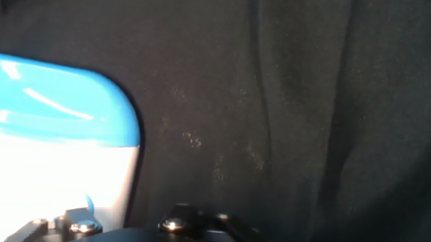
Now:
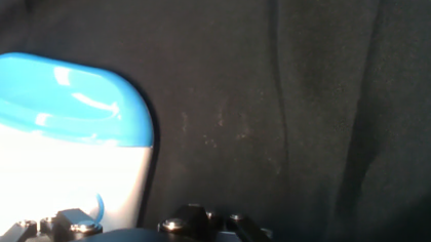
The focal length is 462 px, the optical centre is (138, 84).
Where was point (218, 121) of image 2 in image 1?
[202, 120]
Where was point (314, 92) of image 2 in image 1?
[294, 91]
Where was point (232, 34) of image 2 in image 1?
[214, 36]
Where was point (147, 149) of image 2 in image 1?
[135, 148]
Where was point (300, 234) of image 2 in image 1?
[284, 226]
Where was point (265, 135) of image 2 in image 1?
[248, 133]
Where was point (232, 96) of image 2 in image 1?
[216, 96]
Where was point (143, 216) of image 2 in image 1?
[129, 217]
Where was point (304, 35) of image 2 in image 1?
[283, 37]
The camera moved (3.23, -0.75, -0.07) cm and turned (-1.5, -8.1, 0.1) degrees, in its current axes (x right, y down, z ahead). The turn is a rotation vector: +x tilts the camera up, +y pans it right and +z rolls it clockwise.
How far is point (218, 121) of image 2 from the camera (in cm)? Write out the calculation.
In image 1: (202, 120)
Lens distortion: small
With the camera's turn undone = (202, 120) rotated by (1.5, 8.1, -0.1) degrees = (270, 109)
Parallax in x = 270 - 218 = 52 px
Pixels from centre = 270 - 138 = 132 px
Depth = (focal length * move right - pixels from centre * move ahead) / parallax = (462 * 3.23 - 132 * (-0.07)) / 52 = (1492.26 - (-9.24)) / 52 = 1501.5 / 52 = 28.9 cm
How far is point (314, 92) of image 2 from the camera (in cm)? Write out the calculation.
In image 1: (294, 91)
Lens distortion: small
With the camera's turn undone = (294, 91) rotated by (1.5, 8.1, -0.1) degrees = (371, 79)
Parallax in x = 371 - 314 = 57 px
Pixels from centre = 371 - 138 = 233 px
Depth = (focal length * move right - pixels from centre * move ahead) / parallax = (462 * 3.23 - 233 * (-0.07)) / 57 = (1492.26 - (-16.31)) / 57 = 1508.57 / 57 = 26.5 cm
